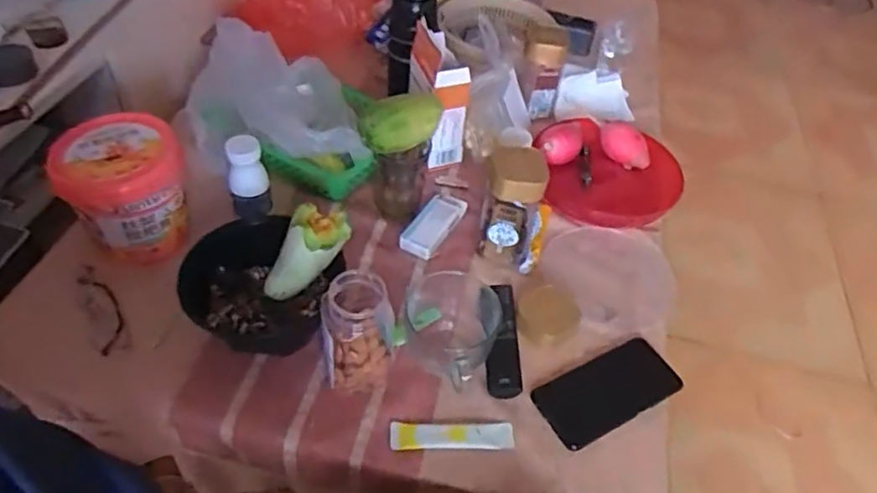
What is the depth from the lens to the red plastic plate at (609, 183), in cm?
89.1
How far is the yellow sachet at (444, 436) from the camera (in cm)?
61.9
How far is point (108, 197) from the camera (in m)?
0.659
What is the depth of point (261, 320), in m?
0.648
